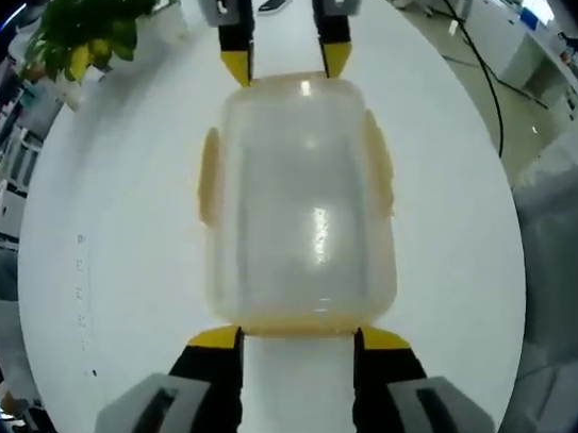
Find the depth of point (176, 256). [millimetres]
204mm.
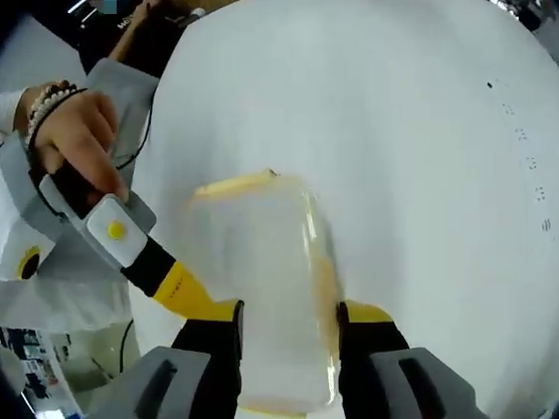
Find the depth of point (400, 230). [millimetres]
169mm.
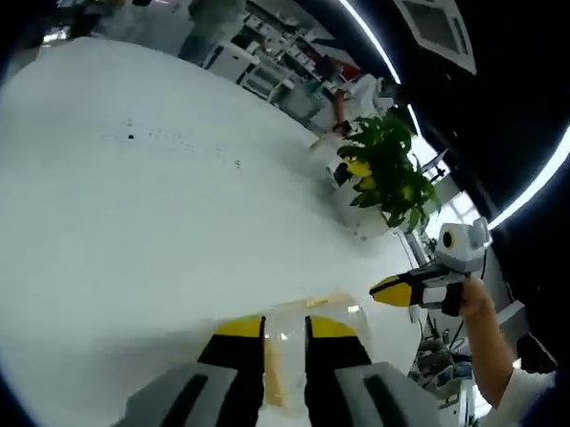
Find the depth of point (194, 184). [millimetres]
276mm.
